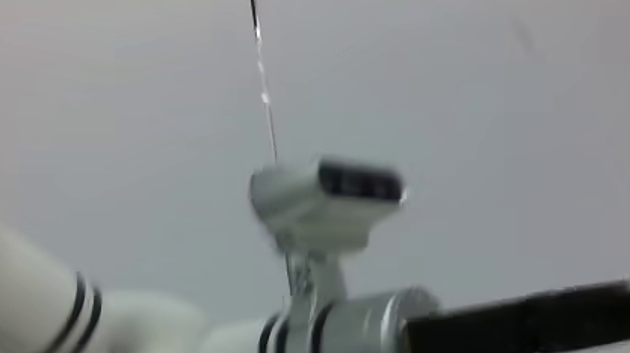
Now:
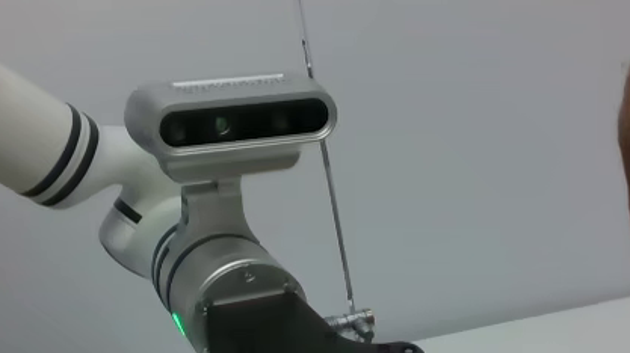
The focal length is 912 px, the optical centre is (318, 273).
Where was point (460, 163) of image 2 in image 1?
hidden
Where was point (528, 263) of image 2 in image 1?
out of view
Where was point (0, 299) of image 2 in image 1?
out of view
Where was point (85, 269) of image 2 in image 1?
out of view
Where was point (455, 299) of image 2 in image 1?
out of view
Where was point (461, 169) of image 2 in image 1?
out of view
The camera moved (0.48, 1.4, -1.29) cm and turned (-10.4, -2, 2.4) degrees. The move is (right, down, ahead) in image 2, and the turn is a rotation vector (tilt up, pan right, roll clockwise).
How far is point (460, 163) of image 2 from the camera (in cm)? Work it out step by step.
In image 1: hidden, so can't triangulate
Estimated depth ≈ 86.3 cm
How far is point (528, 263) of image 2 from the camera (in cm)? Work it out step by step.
In image 1: out of view, so can't triangulate
Estimated depth ≈ 89.1 cm
